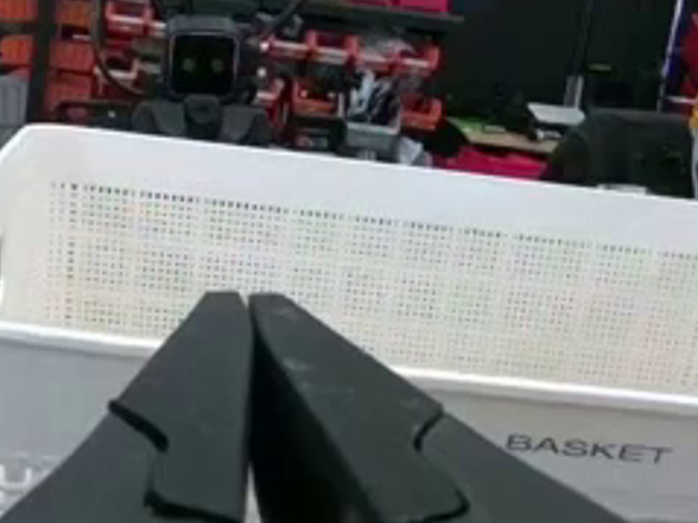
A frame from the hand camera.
The spot at (267, 328) appears at a camera distance of 0.09 m.
Comparing how far the spot at (673, 16) and the spot at (278, 249) are from the camera, the farther is the spot at (673, 16).
The distance from the camera to the spot at (658, 425) is 0.19 m.
The camera is separated from the spot at (316, 395) by 0.08 m.
The range from the camera to the spot at (515, 284) is 0.48 m.
Measured point to point, the spot at (278, 249) and the spot at (267, 328) are 0.36 m apart.
The distance between the camera and the spot at (273, 1) comes out to 2.12 m.
The Euclidean distance from the spot at (658, 425) to the spot at (673, 16) measures 4.36 m.
